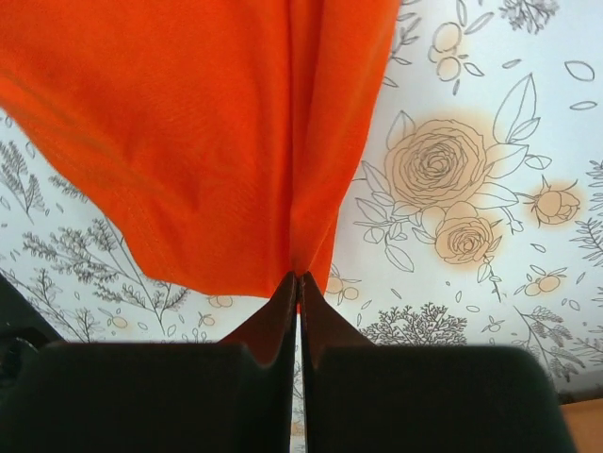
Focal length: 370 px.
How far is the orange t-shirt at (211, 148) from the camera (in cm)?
15.8
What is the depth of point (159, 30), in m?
0.13
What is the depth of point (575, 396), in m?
0.23
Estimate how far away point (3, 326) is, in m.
0.23
